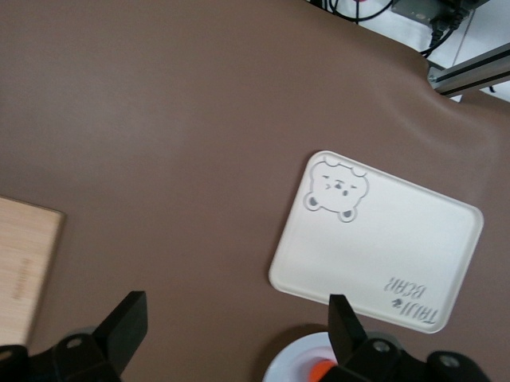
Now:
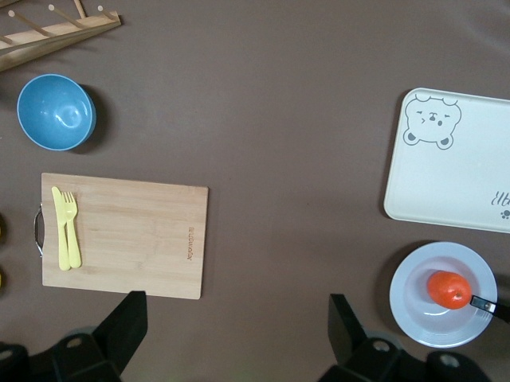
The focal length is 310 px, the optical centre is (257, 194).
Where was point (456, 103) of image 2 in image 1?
[364, 176]
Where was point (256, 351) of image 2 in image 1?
out of view
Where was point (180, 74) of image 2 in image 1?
[54, 70]
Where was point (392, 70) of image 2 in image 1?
[304, 125]
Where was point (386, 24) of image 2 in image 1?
[306, 75]
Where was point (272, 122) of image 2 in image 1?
[157, 153]
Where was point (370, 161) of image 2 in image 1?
[263, 220]
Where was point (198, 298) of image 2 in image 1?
hidden
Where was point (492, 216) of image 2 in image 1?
[382, 303]
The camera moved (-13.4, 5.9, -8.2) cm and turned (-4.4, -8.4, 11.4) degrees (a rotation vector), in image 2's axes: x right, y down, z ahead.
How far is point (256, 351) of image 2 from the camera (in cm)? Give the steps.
Match in image 1: out of view, so can't triangulate
Estimated depth: about 67.7 cm
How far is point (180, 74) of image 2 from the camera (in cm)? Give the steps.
Match in image 1: (54, 70)
Lens distortion: small
Corrected for the turn = (54, 70) rotated by (4.4, 8.4, -11.4) degrees = (88, 90)
Parallax in x = 88 - 180 = -92 px
Pixels from centre = 88 - 257 = -169 px
Depth = (focal length * move right - pixels from centre * move ahead) / parallax = (310 * (-13.4) - (-169) * (-8.2)) / (-92) = (-4154 - 1385.8) / (-92) = -5539.8 / (-92) = 60.2 cm
